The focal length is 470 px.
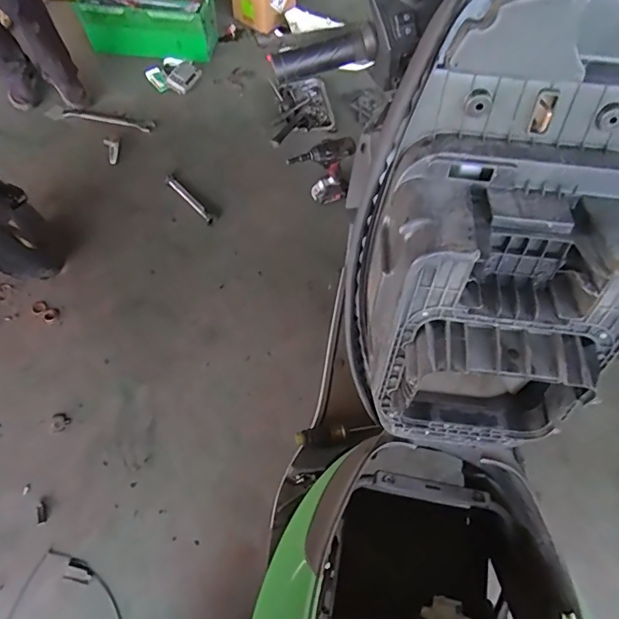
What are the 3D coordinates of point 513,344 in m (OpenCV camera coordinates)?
(0.226, 0.039, 0.525)

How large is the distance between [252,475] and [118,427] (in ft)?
1.357

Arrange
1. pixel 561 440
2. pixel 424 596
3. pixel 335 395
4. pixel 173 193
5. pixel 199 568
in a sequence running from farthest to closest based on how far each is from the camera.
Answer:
pixel 173 193 → pixel 561 440 → pixel 199 568 → pixel 335 395 → pixel 424 596

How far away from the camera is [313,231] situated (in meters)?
1.664

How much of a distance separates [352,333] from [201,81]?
184.9cm

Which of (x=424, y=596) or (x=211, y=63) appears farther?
(x=211, y=63)

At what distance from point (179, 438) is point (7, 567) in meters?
0.501

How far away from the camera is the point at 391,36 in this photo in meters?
0.526

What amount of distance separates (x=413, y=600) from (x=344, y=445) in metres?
0.274

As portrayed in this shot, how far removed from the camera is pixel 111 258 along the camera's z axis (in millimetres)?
1661

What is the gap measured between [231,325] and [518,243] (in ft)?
3.829

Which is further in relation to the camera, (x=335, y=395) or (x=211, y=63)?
(x=211, y=63)

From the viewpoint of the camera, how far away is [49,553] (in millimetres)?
1205

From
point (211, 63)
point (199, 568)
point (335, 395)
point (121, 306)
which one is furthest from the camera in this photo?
point (211, 63)

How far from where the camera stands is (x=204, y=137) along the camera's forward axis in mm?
1901

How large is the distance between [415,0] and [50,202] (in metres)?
1.620

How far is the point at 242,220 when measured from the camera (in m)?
1.717

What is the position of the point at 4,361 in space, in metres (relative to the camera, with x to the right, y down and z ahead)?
(-0.919, 0.157, 1.427)

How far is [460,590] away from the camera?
0.778 m

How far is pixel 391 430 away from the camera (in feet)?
2.239

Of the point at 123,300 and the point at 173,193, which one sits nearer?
the point at 123,300

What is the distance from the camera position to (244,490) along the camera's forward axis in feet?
4.252

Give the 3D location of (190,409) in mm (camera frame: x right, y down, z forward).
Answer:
(-354, 297, 1409)
